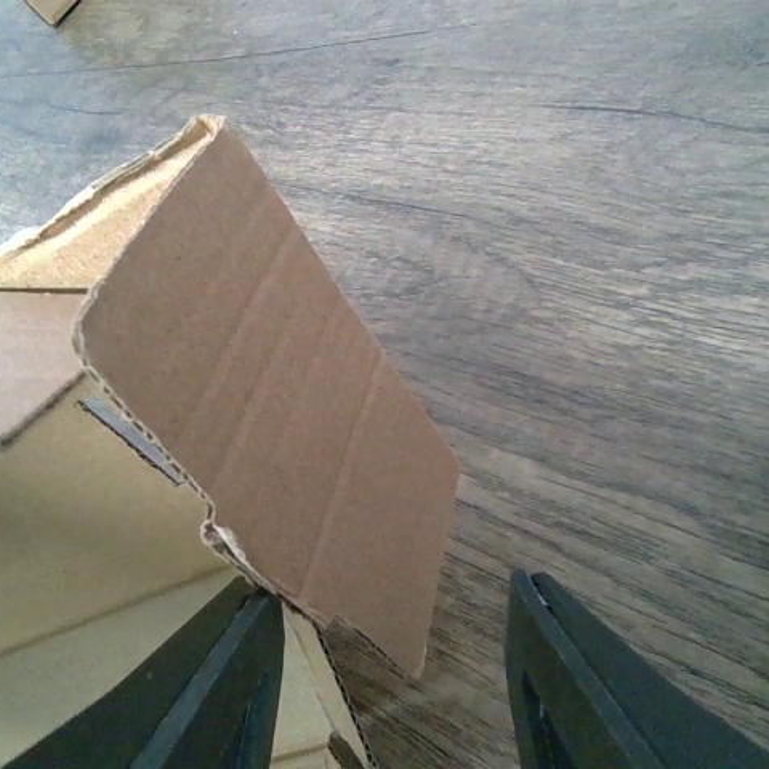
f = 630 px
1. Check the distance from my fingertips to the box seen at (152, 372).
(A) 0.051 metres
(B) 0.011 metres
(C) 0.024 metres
A
